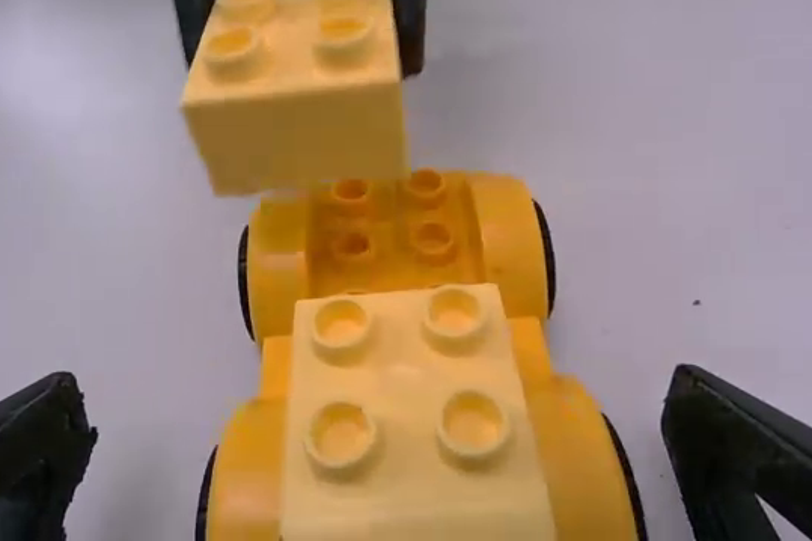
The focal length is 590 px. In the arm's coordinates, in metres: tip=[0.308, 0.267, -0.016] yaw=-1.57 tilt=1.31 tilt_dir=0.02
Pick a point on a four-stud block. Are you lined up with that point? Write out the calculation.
Four-stud block: pixel (297, 104)
Spot straight below the gripper: (375, 403)
Gap right in the image ≈ -0.009 m
Gap up in the image ≈ 0.024 m
Image right, in the arm's axes = (cos(yaw), sin(yaw)) = (cos(-1.57), sin(-1.57)) = (0.001, -1.000)
Image up, in the arm's axes = (-sin(yaw), cos(yaw)) = (1.000, 0.001)
Move = gap right · image right + gap up · image up = -0.009 · (0.001, -1.000) + 0.024 · (1.000, 0.001) = (0.024, 0.009) m
Goal = tip + move = (0.308, 0.267) + (0.024, 0.009) = (0.332, 0.276) m
Distance to move = √(0.024² + 0.009²) = 0.026 m
Lined up (within 0.02 m)? 0.026 ≥ 0.02, so no
